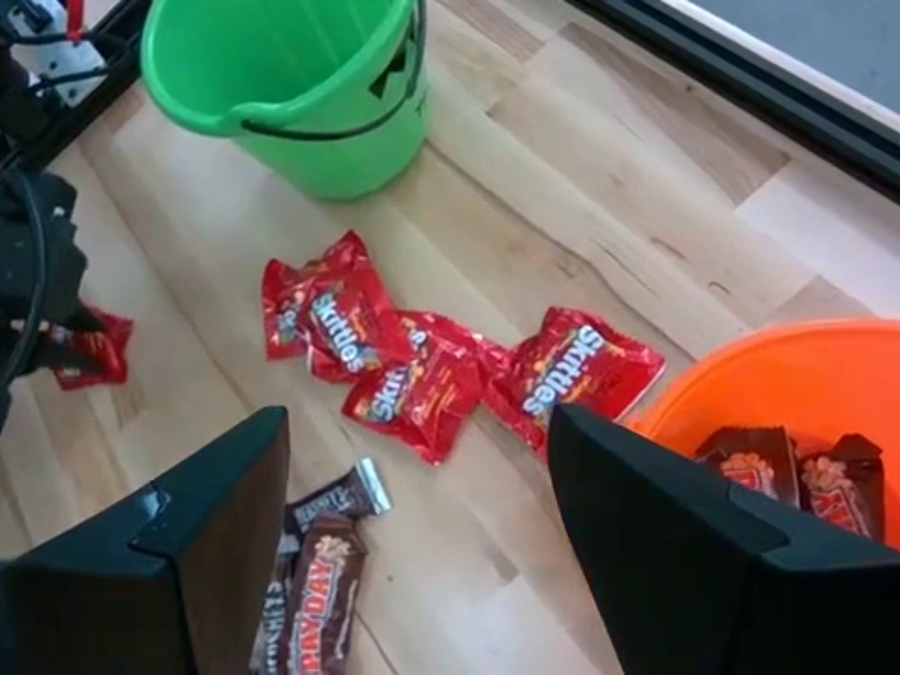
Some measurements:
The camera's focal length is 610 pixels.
Which way, left or right, should a helper shove the dark brown-red candy bar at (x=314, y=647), as seen by the camera, so the gap between it and the gripper shrinks?
right
Nudging the dark brown-red candy bar sideways with fingers on its left side in the camera's view: toward the gripper or away from the gripper?
toward the gripper
